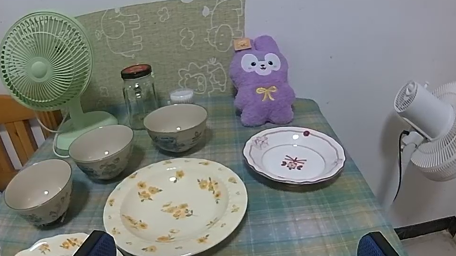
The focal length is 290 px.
### If columns are counted from the image's left edge, is the white fan near column 449, row 118's column number minus the purple plush rabbit near column 266, row 96's negative or positive?
a: positive
b: negative
a

### As a shutter curtain closes across the frame starting from the left, which is hidden last, the purple plush rabbit near column 266, row 96 or the white fan near column 449, row 118?
a: the purple plush rabbit
b: the white fan
b

